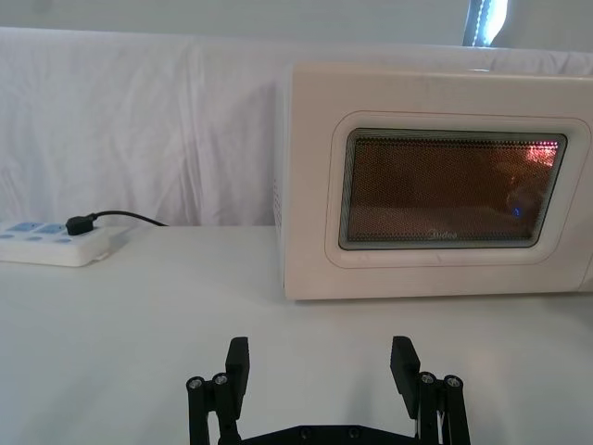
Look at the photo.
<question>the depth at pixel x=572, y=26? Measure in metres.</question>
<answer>It's about 0.868 metres away.</answer>
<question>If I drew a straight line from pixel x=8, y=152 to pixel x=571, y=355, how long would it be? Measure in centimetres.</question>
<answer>Somewhere around 82.7 centimetres.</answer>
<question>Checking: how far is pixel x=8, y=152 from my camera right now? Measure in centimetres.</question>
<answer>Roughly 61.0 centimetres from the viewpoint.</answer>
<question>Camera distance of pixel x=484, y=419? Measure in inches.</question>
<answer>10.7 inches from the camera.</answer>
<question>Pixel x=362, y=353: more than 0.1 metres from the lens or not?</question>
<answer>yep</answer>
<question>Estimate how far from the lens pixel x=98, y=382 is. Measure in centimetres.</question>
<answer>Pixel x=98, y=382 sits about 29.7 centimetres away.</answer>
